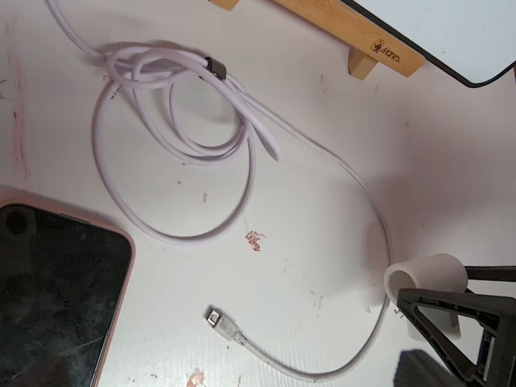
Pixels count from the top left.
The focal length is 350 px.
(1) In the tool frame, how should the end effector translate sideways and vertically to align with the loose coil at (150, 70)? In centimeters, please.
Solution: left: 5.3 centimeters / up: 4.3 centimeters
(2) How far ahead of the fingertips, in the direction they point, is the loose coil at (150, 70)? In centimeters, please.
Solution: 16.3 centimeters
